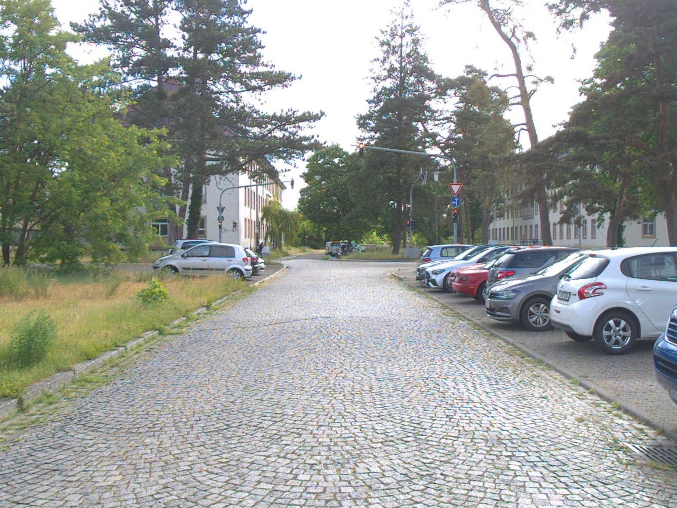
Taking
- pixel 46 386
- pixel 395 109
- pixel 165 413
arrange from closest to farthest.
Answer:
pixel 165 413
pixel 46 386
pixel 395 109

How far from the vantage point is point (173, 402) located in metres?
7.12

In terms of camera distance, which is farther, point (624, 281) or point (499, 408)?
point (624, 281)

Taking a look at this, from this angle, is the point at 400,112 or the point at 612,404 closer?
the point at 612,404

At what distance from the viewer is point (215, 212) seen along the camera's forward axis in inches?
3024

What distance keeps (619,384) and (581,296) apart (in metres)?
2.62

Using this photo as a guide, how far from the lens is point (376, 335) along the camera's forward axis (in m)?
12.1

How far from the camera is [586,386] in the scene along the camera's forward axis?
27.3ft

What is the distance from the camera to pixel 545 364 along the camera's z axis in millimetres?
9725

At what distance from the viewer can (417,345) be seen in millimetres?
10955

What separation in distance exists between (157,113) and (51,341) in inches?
1463

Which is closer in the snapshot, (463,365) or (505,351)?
(463,365)

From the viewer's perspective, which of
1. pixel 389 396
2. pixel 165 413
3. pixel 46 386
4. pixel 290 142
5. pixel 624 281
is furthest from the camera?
pixel 290 142

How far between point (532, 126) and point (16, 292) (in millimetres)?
36183

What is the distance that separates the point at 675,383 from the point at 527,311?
301 inches

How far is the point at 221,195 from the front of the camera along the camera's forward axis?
76.8 metres

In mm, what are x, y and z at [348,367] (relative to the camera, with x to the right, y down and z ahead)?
(124, 1324, 8828)

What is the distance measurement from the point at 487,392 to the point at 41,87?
25025 millimetres

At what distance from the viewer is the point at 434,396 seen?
23.6ft

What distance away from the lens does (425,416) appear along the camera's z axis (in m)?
6.38

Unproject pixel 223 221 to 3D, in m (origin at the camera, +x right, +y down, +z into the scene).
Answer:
(-12.23, -3.26, 76.73)

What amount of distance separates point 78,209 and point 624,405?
71.6ft

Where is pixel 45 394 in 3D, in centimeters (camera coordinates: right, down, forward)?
(-313, 143, 782)
